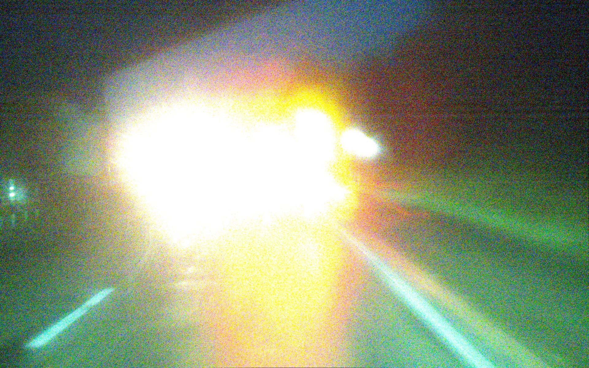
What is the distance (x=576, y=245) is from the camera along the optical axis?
1714 centimetres

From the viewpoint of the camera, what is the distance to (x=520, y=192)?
29.1 metres

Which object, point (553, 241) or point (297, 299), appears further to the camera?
point (553, 241)

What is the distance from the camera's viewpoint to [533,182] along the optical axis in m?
29.7

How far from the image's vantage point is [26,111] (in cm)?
5377

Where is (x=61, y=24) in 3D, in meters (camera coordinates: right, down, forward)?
(-6.64, -4.46, 30.20)

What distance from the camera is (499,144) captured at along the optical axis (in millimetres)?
35839

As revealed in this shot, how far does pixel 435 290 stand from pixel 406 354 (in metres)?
3.72

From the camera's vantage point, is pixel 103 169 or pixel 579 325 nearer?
pixel 579 325

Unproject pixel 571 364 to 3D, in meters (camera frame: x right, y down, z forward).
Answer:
(1.89, 1.23, 7.11)

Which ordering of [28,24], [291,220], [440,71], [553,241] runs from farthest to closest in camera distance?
[440,71]
[28,24]
[291,220]
[553,241]

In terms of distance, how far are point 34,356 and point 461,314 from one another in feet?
13.9

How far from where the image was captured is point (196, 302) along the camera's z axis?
37.1ft

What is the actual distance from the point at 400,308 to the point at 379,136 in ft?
146

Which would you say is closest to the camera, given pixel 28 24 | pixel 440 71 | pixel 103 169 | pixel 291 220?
pixel 291 220

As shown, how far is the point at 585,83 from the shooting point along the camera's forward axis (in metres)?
31.5

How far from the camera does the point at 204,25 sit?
3189cm

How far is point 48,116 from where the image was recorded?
64916 millimetres

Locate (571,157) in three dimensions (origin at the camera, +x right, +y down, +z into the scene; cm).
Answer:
(780, -63, 2946)

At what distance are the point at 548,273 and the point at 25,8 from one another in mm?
21086

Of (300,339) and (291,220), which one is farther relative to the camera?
(291,220)

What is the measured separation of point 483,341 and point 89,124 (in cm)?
3602

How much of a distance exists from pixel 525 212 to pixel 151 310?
14179 millimetres
